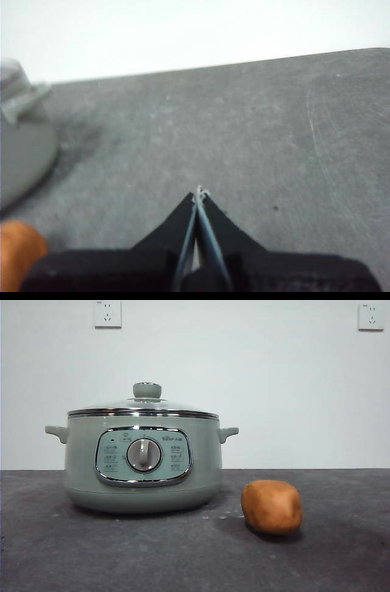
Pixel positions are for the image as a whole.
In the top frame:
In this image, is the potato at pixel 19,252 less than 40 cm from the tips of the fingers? yep
